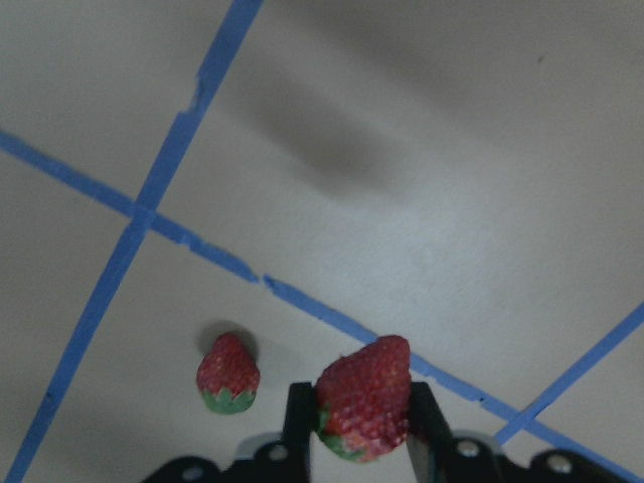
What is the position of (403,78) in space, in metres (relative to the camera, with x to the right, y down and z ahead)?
(0.033, -0.067, 0.191)

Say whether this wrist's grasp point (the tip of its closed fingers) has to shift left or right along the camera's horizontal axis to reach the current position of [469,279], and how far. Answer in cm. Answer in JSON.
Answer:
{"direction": "right", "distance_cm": 6.0}

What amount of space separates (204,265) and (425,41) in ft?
0.463

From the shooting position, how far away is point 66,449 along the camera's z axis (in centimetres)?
28.8

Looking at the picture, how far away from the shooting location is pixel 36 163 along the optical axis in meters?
0.208

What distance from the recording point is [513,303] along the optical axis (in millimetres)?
237

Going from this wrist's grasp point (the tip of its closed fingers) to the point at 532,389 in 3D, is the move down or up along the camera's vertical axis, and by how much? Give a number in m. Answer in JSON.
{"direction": "down", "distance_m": 0.025}

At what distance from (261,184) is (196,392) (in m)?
0.132

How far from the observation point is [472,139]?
202mm

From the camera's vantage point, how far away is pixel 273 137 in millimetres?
202

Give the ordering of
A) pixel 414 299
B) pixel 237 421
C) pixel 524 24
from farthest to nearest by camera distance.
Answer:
pixel 237 421 → pixel 414 299 → pixel 524 24

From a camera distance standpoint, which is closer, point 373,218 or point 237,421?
point 373,218

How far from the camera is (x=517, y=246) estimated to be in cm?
22.3

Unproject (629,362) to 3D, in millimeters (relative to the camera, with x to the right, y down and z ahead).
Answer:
(166, 65, 253)

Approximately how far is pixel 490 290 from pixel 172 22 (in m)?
0.187

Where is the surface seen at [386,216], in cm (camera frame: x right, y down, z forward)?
(3.0, -1.2, 21.8)

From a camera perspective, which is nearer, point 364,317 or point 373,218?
point 373,218

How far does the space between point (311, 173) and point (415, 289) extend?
0.079m

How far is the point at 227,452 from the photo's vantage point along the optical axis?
0.287 m

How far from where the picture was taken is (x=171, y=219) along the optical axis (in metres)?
0.219

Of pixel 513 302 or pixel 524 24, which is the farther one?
pixel 513 302

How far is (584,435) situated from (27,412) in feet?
1.084

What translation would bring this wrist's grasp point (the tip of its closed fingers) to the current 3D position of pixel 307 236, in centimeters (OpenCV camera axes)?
(-2.0, -6.1, 6.2)

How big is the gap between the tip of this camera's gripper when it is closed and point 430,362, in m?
0.105

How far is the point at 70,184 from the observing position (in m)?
0.212

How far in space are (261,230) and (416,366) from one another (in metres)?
0.114

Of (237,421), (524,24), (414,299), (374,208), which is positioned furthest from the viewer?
(237,421)
